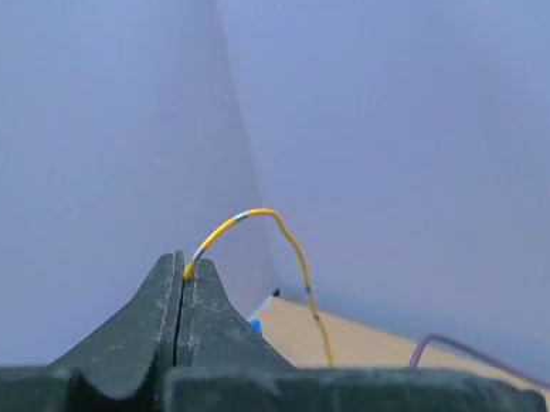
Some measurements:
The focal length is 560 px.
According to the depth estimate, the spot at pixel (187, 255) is 99 centimeters from the camera.
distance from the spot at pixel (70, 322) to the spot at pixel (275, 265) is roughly 50 centimeters
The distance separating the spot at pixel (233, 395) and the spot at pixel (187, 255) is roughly 97 centimeters.
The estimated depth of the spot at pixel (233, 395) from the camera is 3 centimeters.
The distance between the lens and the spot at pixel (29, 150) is 70 centimeters.
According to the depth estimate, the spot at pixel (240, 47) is 95 centimeters from the camera.
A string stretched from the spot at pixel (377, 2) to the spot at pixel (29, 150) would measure 52 centimeters.
